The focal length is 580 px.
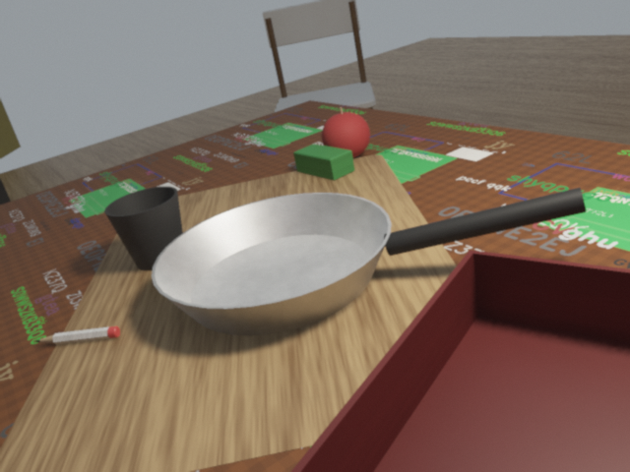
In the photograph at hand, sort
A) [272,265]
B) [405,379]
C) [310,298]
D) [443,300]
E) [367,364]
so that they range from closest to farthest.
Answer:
1. [405,379]
2. [443,300]
3. [367,364]
4. [310,298]
5. [272,265]

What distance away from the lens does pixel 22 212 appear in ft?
3.231

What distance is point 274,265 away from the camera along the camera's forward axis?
623 mm

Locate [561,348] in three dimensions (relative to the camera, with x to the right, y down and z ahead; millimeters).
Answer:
(177, 81, 419)

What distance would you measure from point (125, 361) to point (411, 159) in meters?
0.507

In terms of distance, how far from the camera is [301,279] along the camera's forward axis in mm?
582

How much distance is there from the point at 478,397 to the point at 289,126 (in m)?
0.858

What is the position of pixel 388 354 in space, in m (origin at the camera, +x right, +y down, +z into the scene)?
(0.045, 0.073, 0.358)

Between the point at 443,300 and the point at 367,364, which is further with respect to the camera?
the point at 367,364

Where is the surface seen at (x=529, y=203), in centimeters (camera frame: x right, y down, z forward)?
(18.2, -2.8, 49.5)

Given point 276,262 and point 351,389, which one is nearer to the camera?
point 351,389

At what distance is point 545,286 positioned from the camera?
0.427 metres

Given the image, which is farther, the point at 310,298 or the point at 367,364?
the point at 310,298

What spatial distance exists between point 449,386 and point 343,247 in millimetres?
250

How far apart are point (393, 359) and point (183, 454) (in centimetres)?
16.3

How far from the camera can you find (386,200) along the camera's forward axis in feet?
2.407

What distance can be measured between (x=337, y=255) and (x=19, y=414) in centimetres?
32.5

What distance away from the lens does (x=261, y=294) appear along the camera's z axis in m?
0.571

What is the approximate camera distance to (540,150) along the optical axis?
0.785m

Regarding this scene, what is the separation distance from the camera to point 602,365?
1.300 feet

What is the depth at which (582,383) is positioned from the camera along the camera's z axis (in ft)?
1.264

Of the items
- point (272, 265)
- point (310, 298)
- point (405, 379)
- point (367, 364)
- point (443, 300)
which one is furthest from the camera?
point (272, 265)

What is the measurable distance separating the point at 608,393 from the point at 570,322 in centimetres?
6.8
